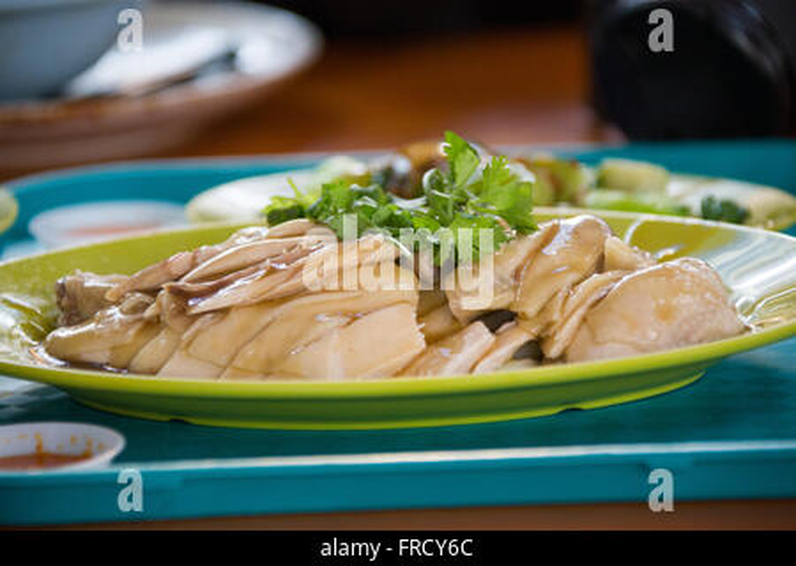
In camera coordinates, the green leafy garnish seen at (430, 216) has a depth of 605 millimeters.
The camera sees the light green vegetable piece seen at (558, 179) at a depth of 787 millimeters.
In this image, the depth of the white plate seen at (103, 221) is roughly 830 millimeters.
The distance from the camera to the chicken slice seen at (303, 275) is 578 millimeters.
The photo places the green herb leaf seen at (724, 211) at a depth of 750 millimeters.
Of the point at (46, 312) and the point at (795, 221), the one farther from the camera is the point at (795, 221).
